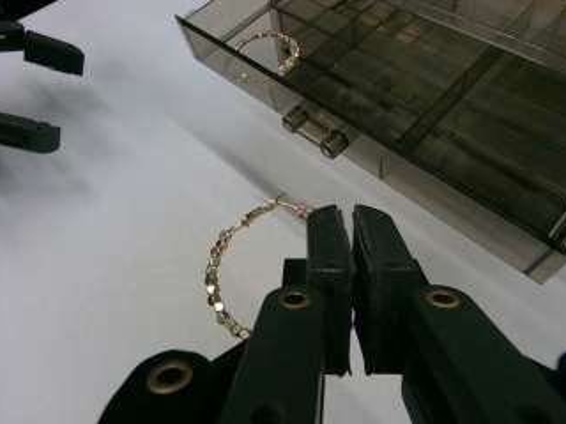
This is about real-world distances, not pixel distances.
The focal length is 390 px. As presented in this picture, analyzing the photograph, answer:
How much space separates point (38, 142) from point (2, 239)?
0.08 meters

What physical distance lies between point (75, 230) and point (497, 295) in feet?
0.91

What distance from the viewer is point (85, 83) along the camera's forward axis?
36.3cm

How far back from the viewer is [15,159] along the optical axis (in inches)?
12.77

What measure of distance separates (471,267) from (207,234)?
167 mm

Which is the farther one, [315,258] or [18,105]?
[18,105]

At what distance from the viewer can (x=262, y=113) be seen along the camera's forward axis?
30.9 cm

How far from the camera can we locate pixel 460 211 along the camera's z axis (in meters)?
0.14

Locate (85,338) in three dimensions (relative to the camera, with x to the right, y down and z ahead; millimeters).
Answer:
(-117, 75, 236)

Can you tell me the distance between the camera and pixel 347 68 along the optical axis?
25.5 centimetres

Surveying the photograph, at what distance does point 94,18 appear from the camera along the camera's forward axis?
1.374 ft

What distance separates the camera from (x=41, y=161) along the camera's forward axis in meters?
0.32

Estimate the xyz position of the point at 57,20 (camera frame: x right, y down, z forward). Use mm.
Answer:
(-240, -205, 427)

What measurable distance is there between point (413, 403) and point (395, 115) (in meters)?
0.21

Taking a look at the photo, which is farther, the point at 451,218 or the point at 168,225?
the point at 168,225

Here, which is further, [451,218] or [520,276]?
[520,276]

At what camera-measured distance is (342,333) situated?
0.08m

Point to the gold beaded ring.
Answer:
[234,265]
